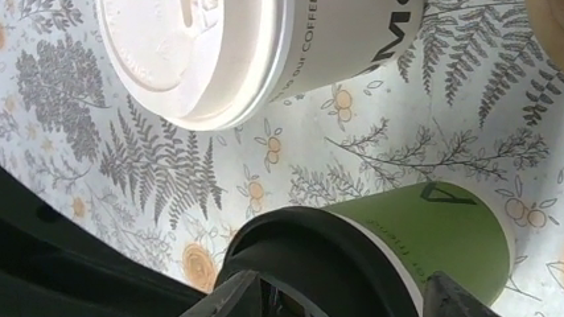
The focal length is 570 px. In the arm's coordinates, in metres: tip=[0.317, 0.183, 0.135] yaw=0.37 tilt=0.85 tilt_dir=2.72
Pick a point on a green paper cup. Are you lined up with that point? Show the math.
Green paper cup: pixel (344, 258)
Where the gripper would land if lowered straight down: (535, 173)
Error right in the image ≈ -0.016 m
Error up in the image ≈ -0.006 m
Image right, in the arm's axes = (cos(yaw), sin(yaw)) = (cos(0.37), sin(0.37)) = (0.932, 0.362)
Image up, in the arm's axes = (-sin(yaw), cos(yaw)) = (-0.362, 0.932)
Move = error right · image right + error up · image up = -0.016 · (0.932, 0.362) + (-0.006) · (-0.362, 0.932) = (-0.013, -0.011) m
Goal = tip + move = (0.317, 0.183) + (-0.013, -0.011) = (0.304, 0.172) m
Distance to move = √((-0.013)² + (-0.011)²) = 0.017 m
Lined up (within 0.02 m)? 0.017 < 0.02, so yes
